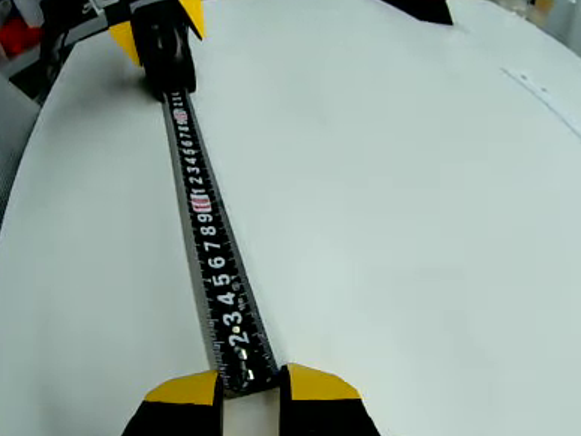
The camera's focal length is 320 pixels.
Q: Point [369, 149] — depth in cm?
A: Approximately 21.2cm
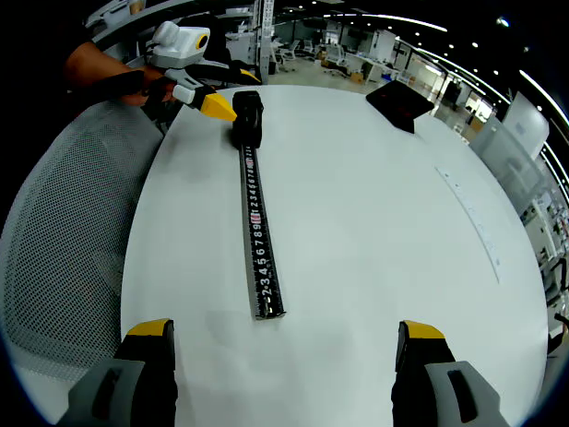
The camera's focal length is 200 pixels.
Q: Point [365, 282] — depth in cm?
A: Approximately 18.3cm
